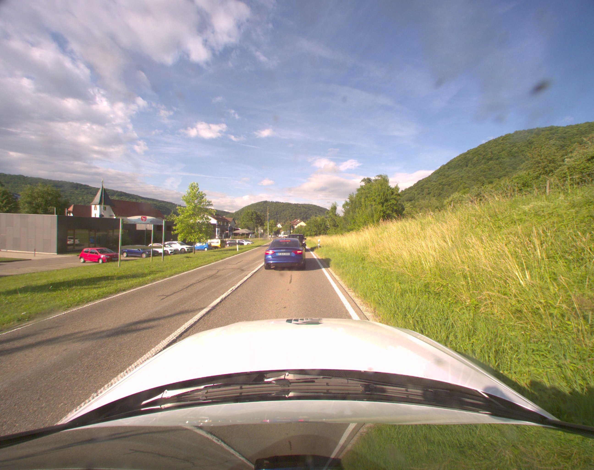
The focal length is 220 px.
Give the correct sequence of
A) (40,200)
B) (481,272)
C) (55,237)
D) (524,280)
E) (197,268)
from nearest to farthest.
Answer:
(524,280)
(481,272)
(197,268)
(55,237)
(40,200)

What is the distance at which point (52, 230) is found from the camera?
2837 centimetres

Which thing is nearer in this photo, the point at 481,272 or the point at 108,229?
the point at 481,272

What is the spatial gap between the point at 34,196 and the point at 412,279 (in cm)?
8746

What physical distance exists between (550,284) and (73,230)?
43964 millimetres

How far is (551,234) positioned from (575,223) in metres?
1.00

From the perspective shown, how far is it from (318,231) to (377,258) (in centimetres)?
5185

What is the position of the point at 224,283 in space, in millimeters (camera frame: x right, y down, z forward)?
(-2431, 1566, 7089)

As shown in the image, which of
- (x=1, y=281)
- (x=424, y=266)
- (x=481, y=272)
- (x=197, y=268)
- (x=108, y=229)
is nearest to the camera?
(x=481, y=272)

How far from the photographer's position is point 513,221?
7.22m

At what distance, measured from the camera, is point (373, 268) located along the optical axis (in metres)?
8.16

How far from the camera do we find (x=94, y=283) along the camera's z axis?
878 cm

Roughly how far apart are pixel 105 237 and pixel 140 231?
5780mm

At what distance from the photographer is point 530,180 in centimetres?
3641

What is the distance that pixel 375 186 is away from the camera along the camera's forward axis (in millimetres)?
34158

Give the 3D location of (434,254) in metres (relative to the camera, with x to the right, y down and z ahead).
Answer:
(3.69, 0.57, 6.13)

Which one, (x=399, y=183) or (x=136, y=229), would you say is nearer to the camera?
(x=399, y=183)

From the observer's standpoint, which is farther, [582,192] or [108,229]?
[108,229]

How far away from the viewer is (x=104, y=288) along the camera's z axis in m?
7.68

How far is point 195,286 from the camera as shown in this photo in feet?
21.8

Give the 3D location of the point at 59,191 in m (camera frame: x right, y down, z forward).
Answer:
(-65.99, -11.33, 60.76)

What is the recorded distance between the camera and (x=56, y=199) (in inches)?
2343

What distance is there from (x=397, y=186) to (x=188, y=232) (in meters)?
28.9
